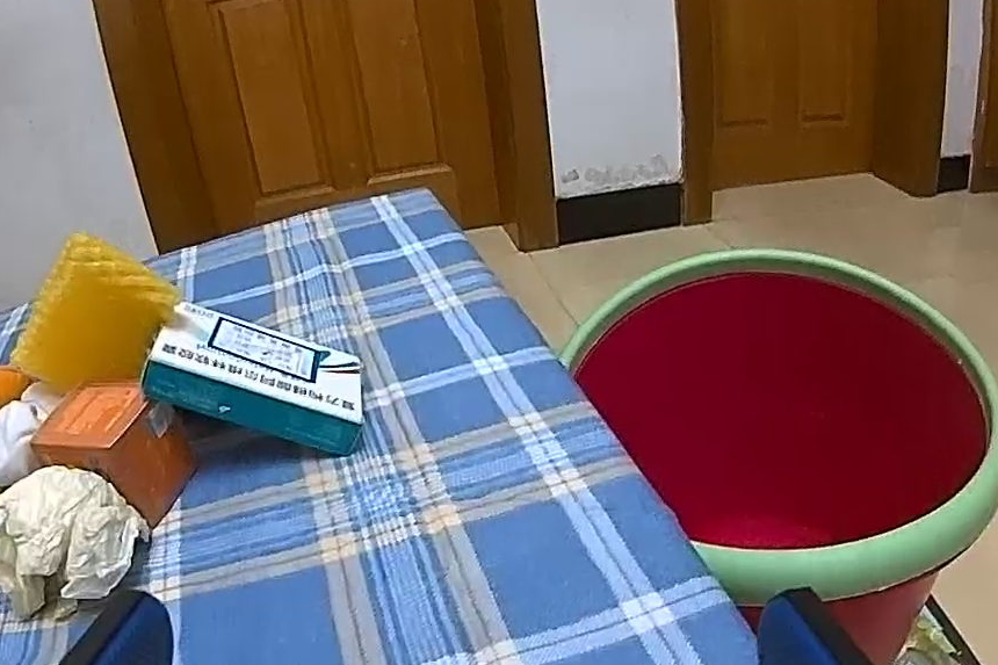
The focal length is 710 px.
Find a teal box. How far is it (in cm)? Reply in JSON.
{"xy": [258, 375], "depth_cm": 27.3}
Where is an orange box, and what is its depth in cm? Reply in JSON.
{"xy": [117, 443], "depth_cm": 24.5}
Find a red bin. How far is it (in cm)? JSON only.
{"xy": [786, 420], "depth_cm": 45.5}
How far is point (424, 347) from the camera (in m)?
0.347
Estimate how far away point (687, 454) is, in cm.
48.3
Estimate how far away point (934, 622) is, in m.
0.448
